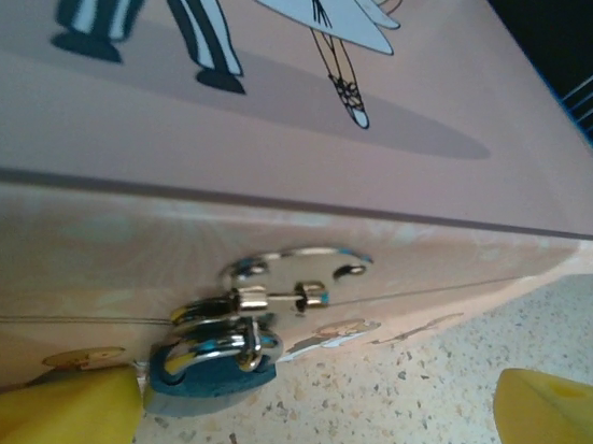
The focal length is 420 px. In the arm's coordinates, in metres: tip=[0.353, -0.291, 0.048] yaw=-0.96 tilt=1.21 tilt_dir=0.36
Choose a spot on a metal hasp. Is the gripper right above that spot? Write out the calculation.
Metal hasp: pixel (287, 290)
Spot straight below the gripper: (243, 424)
Offset right in the picture ≈ -0.021 m, after correcting for the viewing angle (in raw pixels, the point is right of the landing spot)
Offset up in the picture ≈ 0.006 m
Picture right, in the arm's axes = (cos(yaw), sin(yaw)) = (cos(-0.96), sin(-0.96)) = (0.574, -0.819)
Picture up, in the arm's axes = (-sin(yaw), cos(yaw)) = (0.819, 0.574)
Move = offset right × picture right + offset up × picture up = -0.021 × (0.574, -0.819) + 0.006 × (0.819, 0.574) = (-0.007, 0.021) m
New position = tip + move = (0.353, -0.291) + (-0.007, 0.021) = (0.346, -0.270) m
Length of the move = √((-0.007)² + 0.021²) = 0.022 m
Lined up (within 0.02 m)? 0.022 ≥ 0.02, so no
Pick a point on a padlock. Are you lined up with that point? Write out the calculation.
Padlock: pixel (207, 371)
Spot straight below the gripper: (243, 424)
Offset right in the picture ≈ -0.026 m
Offset up in the picture ≈ -0.002 m
Picture right, in the arm's axes = (cos(yaw), sin(yaw)) = (cos(-0.96), sin(-0.96)) = (0.574, -0.819)
Picture up, in the arm's axes = (-sin(yaw), cos(yaw)) = (0.819, 0.574)
Move = offset right × picture right + offset up × picture up = -0.026 × (0.574, -0.819) + (-0.002) × (0.819, 0.574) = (-0.017, 0.020) m
New position = tip + move = (0.353, -0.291) + (-0.017, 0.020) = (0.336, -0.271) m
Length of the move = √((-0.017)² + 0.020²) = 0.026 m
Lined up (within 0.02 m)? 0.026 ≥ 0.02, so no
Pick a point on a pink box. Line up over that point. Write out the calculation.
Pink box: pixel (287, 118)
Spot straight below the gripper: (243, 424)
Offset right in the picture ≈ -0.032 m, after correcting for the viewing angle (in raw pixels, the point is right of the landing spot)
Offset up in the picture ≈ 0.027 m
Picture right, in the arm's axes = (cos(yaw), sin(yaw)) = (cos(-0.96), sin(-0.96)) = (0.574, -0.819)
Picture up, in the arm's axes = (-sin(yaw), cos(yaw)) = (0.819, 0.574)
Move = offset right × picture right + offset up × picture up = -0.032 × (0.574, -0.819) + 0.027 × (0.819, 0.574) = (0.004, 0.042) m
New position = tip + move = (0.353, -0.291) + (0.004, 0.042) = (0.357, -0.249) m
Length of the move = √(0.004² + 0.042²) = 0.042 m
Lined up already (within 0.02 m)? 0.042 ≥ 0.02, so no
